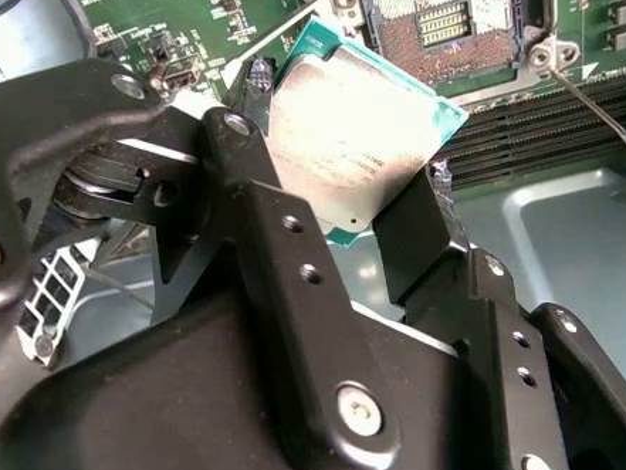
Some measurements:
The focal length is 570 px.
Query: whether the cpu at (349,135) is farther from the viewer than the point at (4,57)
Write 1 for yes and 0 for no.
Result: 0
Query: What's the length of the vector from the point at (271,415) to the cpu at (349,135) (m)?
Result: 0.094 m
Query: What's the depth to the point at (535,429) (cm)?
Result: 8.1 cm
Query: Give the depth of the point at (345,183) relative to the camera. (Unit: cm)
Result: 15.5 cm
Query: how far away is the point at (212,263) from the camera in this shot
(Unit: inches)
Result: 3.9 in
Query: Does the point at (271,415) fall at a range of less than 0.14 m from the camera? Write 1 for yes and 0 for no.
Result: 1
